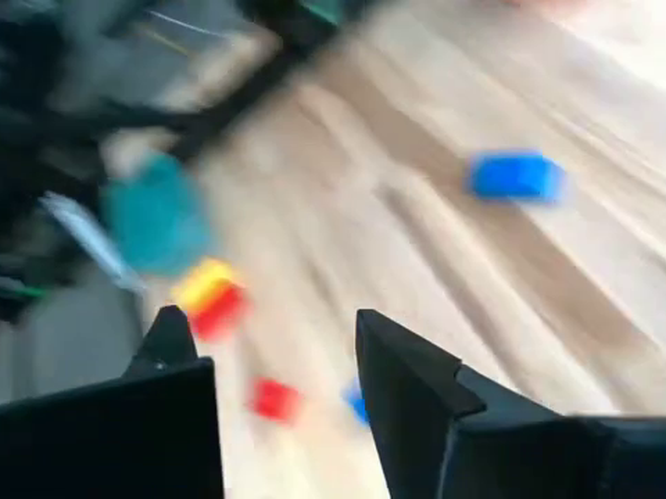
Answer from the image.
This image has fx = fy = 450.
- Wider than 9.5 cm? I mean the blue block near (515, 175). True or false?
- false
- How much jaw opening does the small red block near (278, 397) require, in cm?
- 3.9 cm
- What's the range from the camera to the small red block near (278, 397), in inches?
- 15.8 in
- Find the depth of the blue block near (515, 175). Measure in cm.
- 36.0 cm
